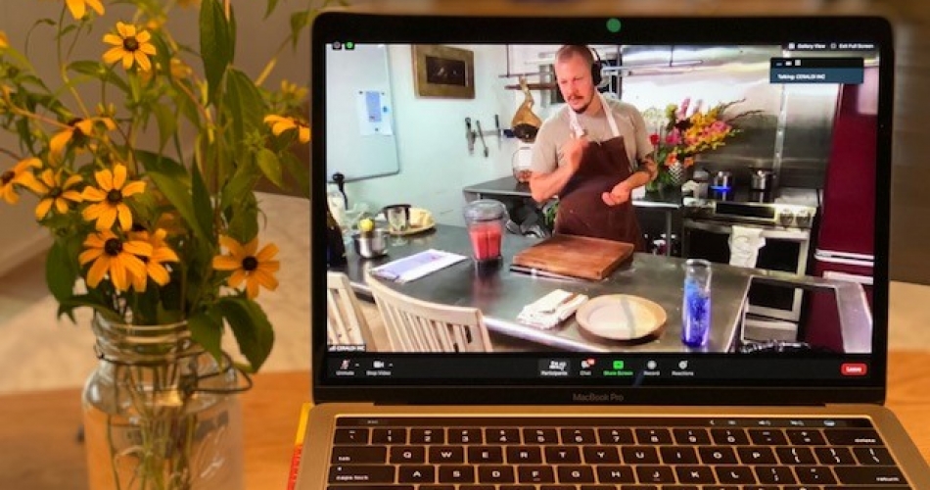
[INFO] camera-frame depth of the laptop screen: 75 centimetres.
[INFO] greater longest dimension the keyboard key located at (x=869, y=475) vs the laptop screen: The laptop screen.
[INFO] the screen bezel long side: 30 centimetres.
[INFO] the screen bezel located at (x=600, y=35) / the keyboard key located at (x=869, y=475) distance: 26 centimetres.
